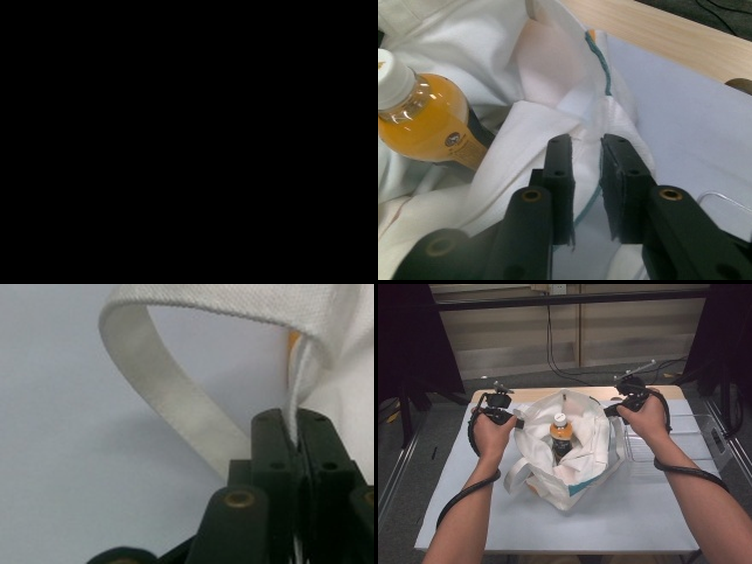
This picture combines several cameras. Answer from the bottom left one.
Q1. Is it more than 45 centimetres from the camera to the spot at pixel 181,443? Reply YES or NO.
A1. NO.

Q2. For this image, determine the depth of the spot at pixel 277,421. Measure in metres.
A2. 0.107 metres.

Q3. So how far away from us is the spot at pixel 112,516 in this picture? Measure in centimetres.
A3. 20.5 centimetres.

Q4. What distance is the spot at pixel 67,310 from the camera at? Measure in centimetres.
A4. 23.5 centimetres.

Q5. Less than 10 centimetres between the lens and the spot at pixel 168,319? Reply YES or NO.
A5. NO.

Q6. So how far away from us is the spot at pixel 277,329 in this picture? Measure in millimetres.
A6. 231 millimetres.

